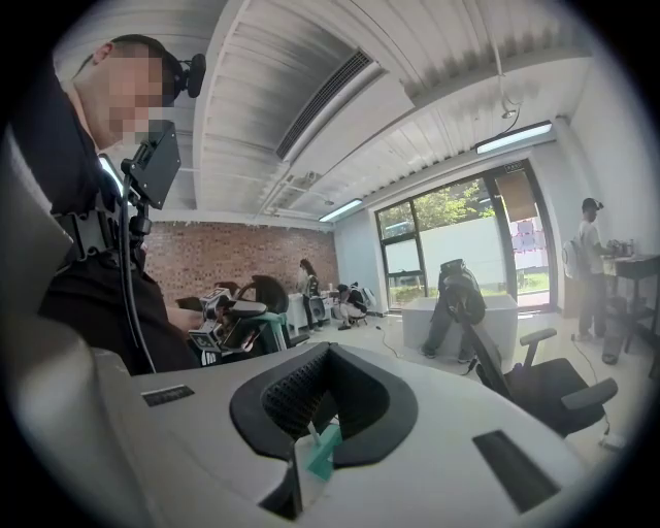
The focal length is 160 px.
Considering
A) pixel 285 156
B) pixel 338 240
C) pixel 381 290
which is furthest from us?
pixel 338 240

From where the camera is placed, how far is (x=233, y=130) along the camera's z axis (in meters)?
1.77

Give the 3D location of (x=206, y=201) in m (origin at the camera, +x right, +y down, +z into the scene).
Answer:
(-3.132, -1.590, 3.359)

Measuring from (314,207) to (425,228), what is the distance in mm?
3643

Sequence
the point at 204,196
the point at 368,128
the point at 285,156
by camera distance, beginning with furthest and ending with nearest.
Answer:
the point at 204,196 > the point at 285,156 > the point at 368,128

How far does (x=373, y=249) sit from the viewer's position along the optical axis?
197.76 inches

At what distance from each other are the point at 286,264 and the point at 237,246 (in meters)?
1.58

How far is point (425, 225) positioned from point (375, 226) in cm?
165.1

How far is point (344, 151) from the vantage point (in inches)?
86.27

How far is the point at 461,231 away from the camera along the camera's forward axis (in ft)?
10.77

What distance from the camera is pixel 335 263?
6.29m

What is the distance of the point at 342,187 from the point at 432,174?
244.3 cm

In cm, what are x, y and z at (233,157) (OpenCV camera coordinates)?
(-173.1, -197.3, 234.6)

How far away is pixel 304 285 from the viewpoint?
13.261 ft

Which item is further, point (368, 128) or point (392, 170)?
point (392, 170)

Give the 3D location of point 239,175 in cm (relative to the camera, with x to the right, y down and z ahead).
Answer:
(-176.2, -177.1, 271.8)

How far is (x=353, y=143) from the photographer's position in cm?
203.5

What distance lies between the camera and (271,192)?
344.6 centimetres

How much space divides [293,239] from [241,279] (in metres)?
2.14

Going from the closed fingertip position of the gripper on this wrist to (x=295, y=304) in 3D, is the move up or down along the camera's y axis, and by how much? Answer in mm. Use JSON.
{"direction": "down", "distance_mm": 1140}

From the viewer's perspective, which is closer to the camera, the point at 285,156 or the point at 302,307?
the point at 285,156

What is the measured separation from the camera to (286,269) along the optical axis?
488.6 cm

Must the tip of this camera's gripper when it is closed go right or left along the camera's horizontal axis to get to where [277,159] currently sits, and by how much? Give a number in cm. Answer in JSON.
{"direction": "left", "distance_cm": 93.9}

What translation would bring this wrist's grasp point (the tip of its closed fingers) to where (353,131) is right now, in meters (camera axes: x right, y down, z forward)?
(0.397, -1.887, 1.680)

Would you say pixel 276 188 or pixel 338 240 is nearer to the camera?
pixel 276 188

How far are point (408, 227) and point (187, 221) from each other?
6.34m

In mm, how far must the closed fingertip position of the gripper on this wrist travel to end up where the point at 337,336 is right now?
4025
